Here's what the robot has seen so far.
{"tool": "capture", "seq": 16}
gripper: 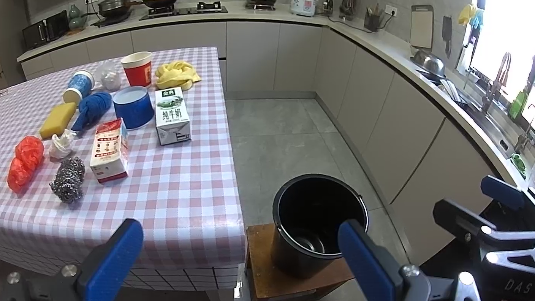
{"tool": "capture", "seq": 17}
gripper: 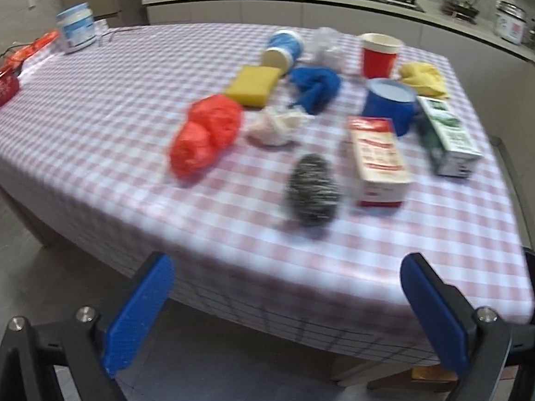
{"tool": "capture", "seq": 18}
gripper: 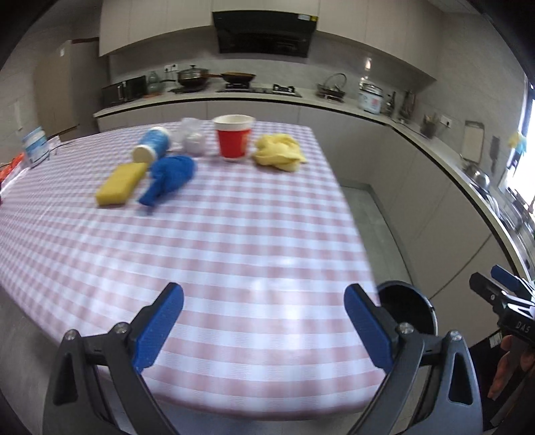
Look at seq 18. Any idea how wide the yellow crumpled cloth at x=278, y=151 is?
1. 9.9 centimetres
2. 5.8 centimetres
1
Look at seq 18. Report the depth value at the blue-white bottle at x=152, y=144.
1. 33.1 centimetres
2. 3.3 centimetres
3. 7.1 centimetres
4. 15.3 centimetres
1
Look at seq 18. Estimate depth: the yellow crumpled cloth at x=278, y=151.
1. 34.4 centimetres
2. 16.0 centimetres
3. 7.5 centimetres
1
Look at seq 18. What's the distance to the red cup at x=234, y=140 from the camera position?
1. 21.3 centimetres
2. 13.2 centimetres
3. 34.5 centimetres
3
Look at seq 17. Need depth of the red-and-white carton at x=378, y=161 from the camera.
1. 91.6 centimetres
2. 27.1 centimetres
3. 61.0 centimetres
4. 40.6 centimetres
2
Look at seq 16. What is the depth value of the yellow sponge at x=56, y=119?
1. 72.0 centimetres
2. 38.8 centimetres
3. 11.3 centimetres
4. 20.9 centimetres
2
